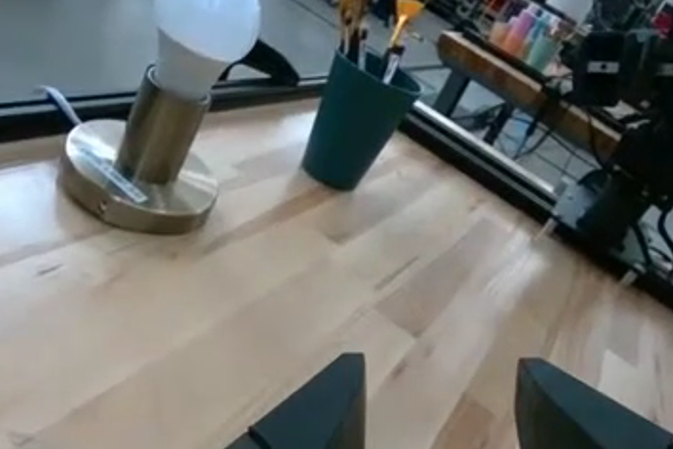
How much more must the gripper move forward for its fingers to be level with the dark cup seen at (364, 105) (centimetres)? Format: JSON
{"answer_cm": 42.3}
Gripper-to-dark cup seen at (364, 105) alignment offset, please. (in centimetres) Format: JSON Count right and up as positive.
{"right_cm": -2.6, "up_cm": 2.1}
